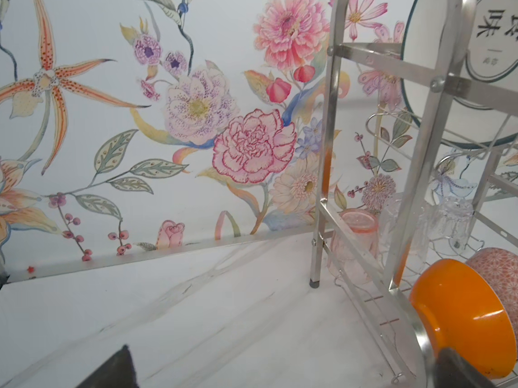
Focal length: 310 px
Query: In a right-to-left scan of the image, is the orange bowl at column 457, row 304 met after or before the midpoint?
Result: before
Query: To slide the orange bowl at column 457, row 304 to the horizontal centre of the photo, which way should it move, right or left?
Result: left
